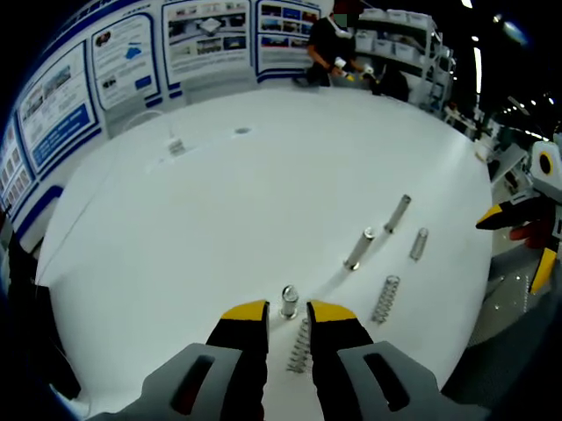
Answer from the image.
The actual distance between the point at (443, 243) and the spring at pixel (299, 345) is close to 248 mm.
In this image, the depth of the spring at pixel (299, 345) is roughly 134 mm.
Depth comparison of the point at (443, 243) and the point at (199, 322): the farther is the point at (443, 243).
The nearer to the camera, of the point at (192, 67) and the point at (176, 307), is the point at (176, 307).
